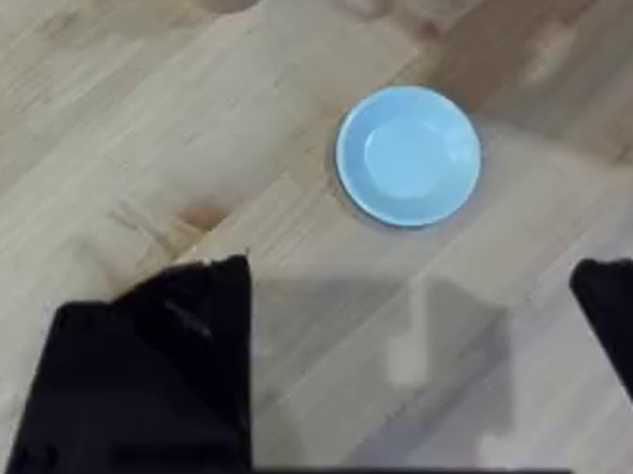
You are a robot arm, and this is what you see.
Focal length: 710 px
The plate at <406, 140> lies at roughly 15.6 in from the camera.
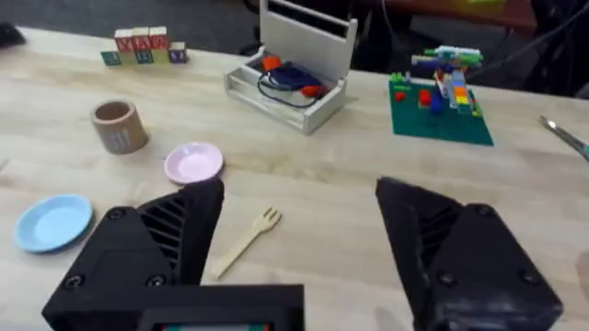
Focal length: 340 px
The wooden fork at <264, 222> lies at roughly 16.2 in from the camera.
